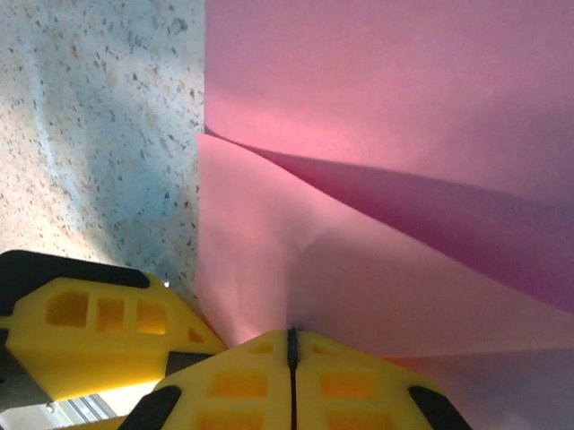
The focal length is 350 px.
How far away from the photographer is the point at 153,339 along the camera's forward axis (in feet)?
0.33

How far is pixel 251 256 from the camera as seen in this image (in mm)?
93

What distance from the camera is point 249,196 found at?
0.288 feet

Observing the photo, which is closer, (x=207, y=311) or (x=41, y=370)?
(x=41, y=370)

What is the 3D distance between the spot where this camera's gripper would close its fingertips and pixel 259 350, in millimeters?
17

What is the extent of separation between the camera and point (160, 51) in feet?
0.30

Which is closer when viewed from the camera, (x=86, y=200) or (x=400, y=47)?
(x=400, y=47)

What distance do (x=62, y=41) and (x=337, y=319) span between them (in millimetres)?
125

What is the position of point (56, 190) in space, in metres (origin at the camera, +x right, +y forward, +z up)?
(-0.108, 0.161, 0.013)

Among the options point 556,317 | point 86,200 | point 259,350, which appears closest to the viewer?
point 556,317

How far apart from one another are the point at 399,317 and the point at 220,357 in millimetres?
39

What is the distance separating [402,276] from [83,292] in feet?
0.28

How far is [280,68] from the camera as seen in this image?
71 mm

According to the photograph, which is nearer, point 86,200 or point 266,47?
point 266,47

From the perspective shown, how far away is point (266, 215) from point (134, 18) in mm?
64

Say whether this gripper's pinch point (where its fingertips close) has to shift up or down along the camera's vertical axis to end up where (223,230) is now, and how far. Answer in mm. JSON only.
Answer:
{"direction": "up", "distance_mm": 31}

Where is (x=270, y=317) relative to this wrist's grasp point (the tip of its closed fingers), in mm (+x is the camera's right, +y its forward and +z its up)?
(-6, 3, 7)

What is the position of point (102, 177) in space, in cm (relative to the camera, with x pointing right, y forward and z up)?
(-7.0, 13.1, 1.5)

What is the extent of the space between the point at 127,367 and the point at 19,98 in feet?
0.43

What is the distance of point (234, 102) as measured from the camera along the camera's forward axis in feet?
0.27

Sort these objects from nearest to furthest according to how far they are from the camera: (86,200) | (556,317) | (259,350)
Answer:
(556,317) → (259,350) → (86,200)

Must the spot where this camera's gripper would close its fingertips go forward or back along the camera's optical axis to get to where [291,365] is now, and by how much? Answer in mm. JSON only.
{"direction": "back", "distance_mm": 23}

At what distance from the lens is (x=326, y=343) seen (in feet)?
0.27

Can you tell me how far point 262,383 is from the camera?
6.8cm

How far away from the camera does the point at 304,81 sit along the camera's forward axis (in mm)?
69

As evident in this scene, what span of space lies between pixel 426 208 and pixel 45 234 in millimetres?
204

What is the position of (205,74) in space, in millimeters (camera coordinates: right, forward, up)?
(-20, 84, 35)
